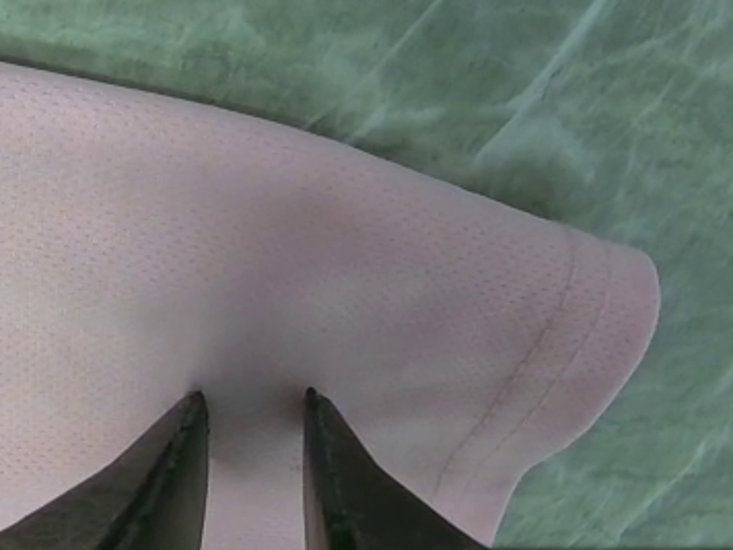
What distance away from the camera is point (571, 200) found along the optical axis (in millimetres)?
150

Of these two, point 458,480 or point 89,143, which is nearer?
point 89,143

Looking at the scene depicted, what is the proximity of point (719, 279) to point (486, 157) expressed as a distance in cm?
6.4

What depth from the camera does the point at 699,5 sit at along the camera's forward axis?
13.8cm

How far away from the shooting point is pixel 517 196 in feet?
0.479

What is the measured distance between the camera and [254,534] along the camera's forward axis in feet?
0.565

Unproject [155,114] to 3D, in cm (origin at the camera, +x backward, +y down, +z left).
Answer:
(-11.7, -2.3, 3.1)

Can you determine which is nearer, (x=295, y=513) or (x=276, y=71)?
(x=276, y=71)

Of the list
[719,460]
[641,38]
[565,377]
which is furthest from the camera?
[719,460]

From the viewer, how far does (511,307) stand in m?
0.151

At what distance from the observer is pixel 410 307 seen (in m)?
0.148

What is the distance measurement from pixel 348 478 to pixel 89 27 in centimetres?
7.0

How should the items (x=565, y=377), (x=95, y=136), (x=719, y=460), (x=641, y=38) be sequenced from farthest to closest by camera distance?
(x=719, y=460) → (x=565, y=377) → (x=641, y=38) → (x=95, y=136)

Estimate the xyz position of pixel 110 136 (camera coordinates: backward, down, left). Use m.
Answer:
(-0.116, -0.020, 0.037)

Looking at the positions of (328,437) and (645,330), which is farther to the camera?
(645,330)

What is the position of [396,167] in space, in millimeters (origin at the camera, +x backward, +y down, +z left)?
(-134, -17, -5)

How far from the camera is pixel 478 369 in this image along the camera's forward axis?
0.522 ft

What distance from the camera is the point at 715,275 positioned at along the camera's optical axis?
17.1 centimetres

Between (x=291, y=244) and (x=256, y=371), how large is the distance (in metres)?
0.028

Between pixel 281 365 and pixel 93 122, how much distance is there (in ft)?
0.188

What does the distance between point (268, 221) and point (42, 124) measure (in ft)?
0.125

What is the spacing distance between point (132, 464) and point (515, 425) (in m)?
0.088

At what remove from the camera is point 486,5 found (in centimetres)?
12.6
